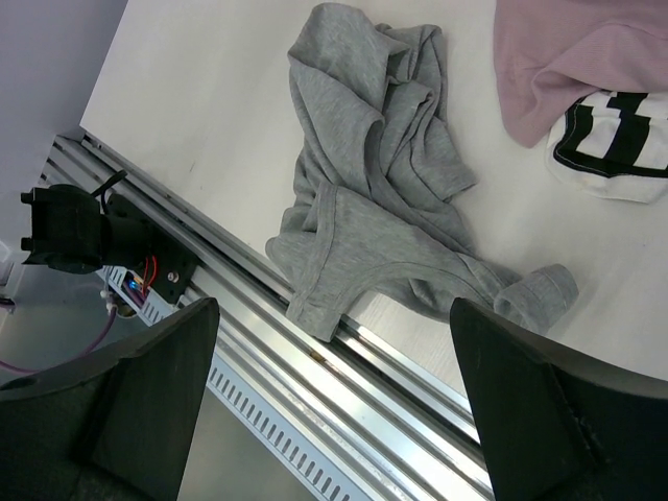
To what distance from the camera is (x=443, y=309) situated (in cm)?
35.4

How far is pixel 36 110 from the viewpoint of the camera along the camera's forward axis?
0.638m

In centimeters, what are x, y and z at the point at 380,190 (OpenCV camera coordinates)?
(3.6, -5.5, 34.9)

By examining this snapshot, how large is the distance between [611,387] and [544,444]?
0.074 feet

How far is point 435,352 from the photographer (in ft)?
1.166

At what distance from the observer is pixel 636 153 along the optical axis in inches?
11.21

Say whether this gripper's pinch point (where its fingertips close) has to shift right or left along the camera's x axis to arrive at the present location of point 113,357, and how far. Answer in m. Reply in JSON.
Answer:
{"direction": "left", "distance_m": 0.049}

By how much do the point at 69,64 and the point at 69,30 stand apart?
0.048 meters

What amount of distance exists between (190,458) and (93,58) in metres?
0.633

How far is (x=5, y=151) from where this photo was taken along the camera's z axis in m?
0.636

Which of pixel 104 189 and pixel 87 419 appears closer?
pixel 87 419

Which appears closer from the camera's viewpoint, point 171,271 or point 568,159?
point 568,159

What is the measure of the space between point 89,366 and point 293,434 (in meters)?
0.364

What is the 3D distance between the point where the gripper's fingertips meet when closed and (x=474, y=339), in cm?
5.0

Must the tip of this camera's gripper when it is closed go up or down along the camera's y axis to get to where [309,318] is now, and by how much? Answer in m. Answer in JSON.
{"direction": "down", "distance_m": 0.042}

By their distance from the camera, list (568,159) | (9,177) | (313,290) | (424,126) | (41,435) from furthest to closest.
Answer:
(9,177), (313,290), (424,126), (568,159), (41,435)

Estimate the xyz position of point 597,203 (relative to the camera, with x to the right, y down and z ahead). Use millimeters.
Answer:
(197, -40, 308)

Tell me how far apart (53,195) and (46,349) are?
0.350 metres

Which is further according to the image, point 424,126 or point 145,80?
point 145,80

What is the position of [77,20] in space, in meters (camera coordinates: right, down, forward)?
(-0.401, -0.361, 0.622)

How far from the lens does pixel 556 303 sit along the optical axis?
0.286 metres

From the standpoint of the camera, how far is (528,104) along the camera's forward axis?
0.328 meters

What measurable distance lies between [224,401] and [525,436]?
423mm

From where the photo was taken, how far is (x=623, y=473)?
0.063 metres

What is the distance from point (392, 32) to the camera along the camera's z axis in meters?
0.361

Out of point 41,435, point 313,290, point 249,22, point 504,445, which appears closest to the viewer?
point 41,435

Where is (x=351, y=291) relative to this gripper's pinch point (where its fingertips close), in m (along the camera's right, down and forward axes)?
(0.013, 0.014, 0.221)
